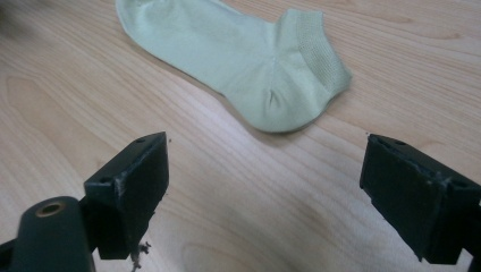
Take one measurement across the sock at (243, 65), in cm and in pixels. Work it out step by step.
Physical span ≈ 14.2 cm
Edges: (155, 55), (350, 78)
Span in pixels = sqrt((350 - 155)^2 + (78 - 55)^2) = 196 px
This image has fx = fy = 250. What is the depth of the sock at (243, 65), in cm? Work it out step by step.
Depth = focal length * physical span / span in pixels = 250 * 14.2 / 196 = 18.1 cm
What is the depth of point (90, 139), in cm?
16.0
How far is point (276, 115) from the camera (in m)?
0.150
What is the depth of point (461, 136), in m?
0.140
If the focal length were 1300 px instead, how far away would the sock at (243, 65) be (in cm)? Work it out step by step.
Depth = focal length * physical span / span in pixels = 1300 * 14.2 / 196 = 94.2 cm
